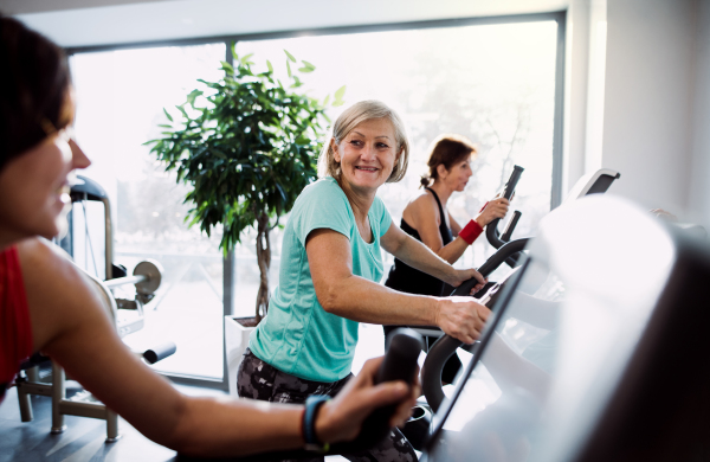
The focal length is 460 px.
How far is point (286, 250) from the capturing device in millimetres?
1187

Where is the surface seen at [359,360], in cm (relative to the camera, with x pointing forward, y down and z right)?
(299, 83, 3)

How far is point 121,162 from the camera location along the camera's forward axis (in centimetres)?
353

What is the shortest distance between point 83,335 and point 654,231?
72cm

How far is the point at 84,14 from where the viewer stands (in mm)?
2971

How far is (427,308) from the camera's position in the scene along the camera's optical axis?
2.94 feet

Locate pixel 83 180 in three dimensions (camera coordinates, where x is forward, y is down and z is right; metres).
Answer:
(2.83, -0.31, -1.66)

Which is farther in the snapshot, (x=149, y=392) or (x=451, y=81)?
(x=451, y=81)

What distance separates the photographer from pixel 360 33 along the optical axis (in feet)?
10.1

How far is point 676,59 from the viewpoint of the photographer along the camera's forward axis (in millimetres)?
2250

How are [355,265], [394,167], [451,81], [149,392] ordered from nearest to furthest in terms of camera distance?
1. [149,392]
2. [355,265]
3. [394,167]
4. [451,81]

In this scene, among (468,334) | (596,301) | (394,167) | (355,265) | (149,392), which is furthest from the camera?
(394,167)

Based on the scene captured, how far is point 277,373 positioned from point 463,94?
2.37 meters

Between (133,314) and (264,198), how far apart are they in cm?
127

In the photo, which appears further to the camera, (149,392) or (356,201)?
(356,201)

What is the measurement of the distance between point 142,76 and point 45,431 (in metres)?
2.44

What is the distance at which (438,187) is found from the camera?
235cm

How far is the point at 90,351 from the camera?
2.10ft

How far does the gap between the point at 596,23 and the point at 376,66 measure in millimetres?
1298

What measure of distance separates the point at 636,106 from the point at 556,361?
2.19m

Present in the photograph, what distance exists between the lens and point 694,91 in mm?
2221

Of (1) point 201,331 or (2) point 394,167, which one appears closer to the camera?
(2) point 394,167

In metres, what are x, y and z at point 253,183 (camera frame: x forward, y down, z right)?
(2.36, -0.24, -0.51)
